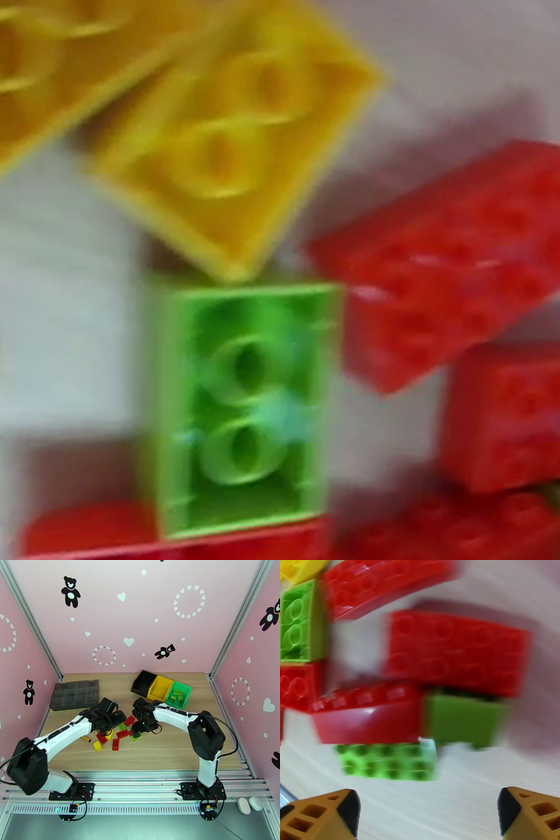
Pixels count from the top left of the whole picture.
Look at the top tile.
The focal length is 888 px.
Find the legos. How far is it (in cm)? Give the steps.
Location: (229, 401)
Opposite edges: (153, 411), (324, 411)
Apparent size = 324 - 153 = 171 px
Actual size ≈ 3.3 cm
Depth = focal length × actual size / apparent size = 888 × 3.3 / 171 = 17.1 cm
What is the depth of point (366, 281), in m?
0.172
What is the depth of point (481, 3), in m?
0.192
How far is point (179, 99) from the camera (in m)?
0.149
